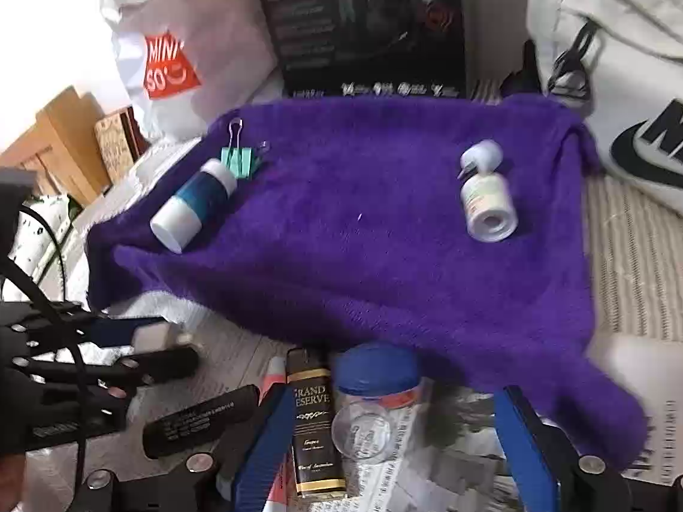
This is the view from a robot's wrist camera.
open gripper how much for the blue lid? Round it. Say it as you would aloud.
one inch
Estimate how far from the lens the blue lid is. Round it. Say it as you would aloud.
six inches
